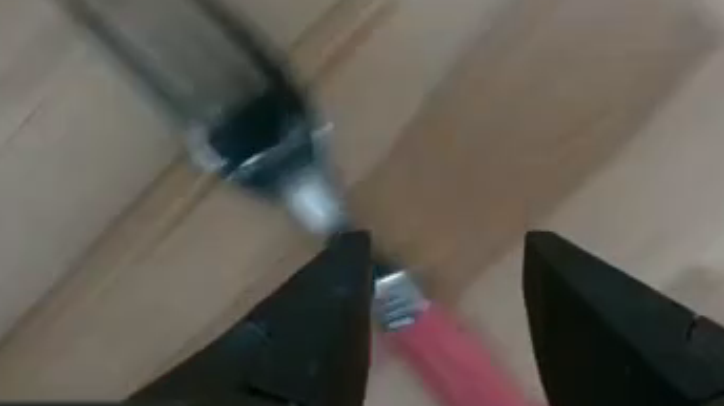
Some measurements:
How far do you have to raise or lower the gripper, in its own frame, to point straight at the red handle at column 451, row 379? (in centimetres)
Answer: 5.1 down
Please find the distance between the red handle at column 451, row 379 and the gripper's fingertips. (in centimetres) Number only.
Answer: 6.1
